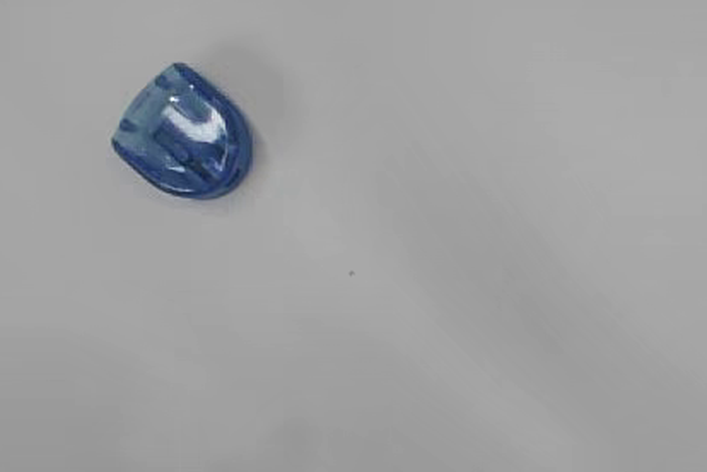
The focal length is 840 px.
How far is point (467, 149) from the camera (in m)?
0.277
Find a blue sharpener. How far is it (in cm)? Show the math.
Location: (183, 132)
Endpoints: (136, 95), (238, 184)
Apparent span = √((238 - 136)² + (184 - 95)²) = 135 px
Physical span ≈ 4.2 cm
Distance = focal length · physical span / apparent span = 840 · 4.2 / 135 = 26.1 cm
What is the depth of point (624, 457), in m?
0.285
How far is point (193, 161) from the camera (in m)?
0.267
